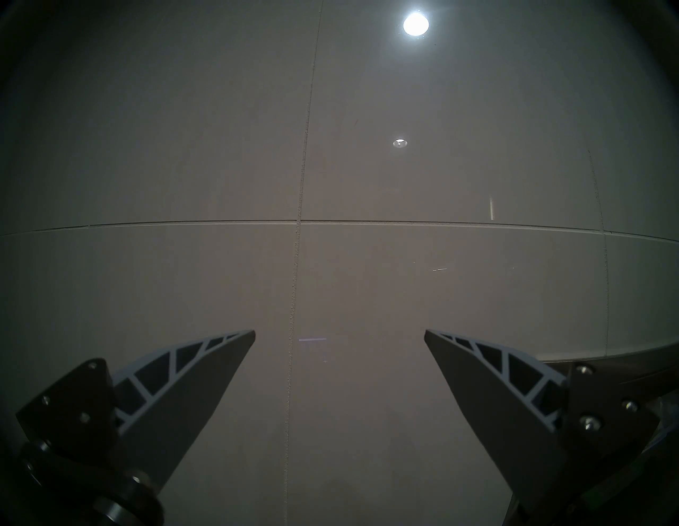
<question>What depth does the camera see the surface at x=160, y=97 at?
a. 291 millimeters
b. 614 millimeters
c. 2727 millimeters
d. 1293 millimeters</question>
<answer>a</answer>
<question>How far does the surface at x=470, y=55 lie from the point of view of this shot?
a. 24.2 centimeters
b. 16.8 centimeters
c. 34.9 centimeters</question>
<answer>a</answer>
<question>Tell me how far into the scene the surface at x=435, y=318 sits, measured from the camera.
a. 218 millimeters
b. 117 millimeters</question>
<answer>a</answer>
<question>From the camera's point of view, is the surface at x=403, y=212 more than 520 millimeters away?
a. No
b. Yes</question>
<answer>a</answer>
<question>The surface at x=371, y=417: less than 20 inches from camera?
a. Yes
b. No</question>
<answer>a</answer>
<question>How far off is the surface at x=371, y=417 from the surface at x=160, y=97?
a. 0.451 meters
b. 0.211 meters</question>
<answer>a</answer>
